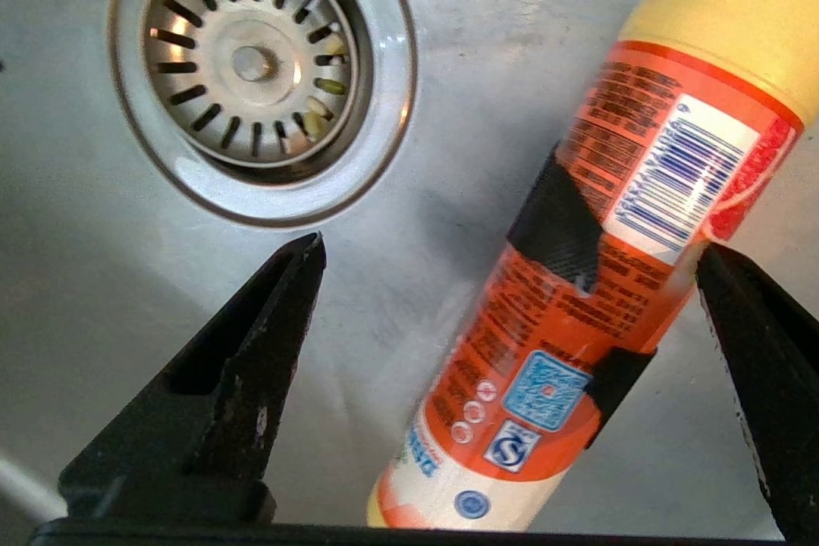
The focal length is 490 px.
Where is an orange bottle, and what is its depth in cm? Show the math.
Location: (579, 318)
Edges: (521, 207), (679, 312)
Apparent size = √((679 − 521)² + (312 − 207)²) = 190 px
True size ≈ 5.0 cm
Distance from the camera = focal length × true size / apparent size = 490 × 5.0 / 190 = 12.9 cm
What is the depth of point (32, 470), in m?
0.231
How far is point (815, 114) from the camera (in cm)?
11.6
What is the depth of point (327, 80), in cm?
17.5
